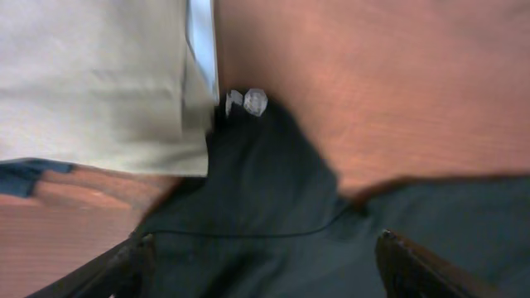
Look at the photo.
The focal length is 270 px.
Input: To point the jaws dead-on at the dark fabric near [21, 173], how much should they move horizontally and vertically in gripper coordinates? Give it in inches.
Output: 6.5 in to the left, then 0.8 in down
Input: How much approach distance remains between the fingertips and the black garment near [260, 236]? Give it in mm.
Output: 87 mm
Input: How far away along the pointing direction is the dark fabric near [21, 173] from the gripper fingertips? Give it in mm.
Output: 83 mm
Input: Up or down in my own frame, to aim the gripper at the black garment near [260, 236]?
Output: down
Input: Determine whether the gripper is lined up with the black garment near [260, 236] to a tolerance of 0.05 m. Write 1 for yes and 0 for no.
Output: 0
